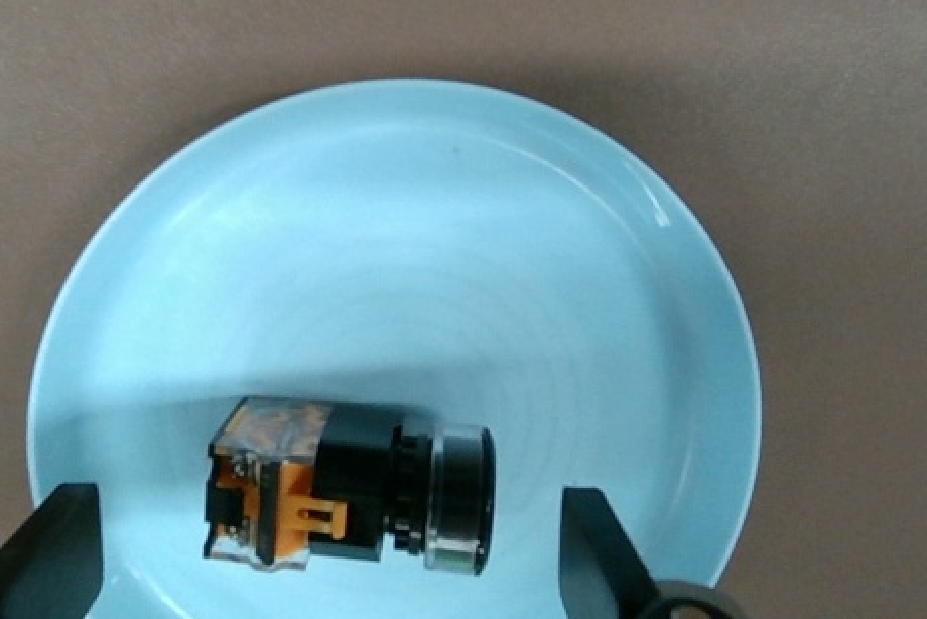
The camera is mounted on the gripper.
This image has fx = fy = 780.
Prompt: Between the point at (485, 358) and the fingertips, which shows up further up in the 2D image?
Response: the point at (485, 358)

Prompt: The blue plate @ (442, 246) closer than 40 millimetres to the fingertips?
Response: no

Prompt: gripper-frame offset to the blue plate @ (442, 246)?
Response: 27 millimetres right; 55 millimetres up; 48 millimetres forward

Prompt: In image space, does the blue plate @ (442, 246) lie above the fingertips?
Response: yes

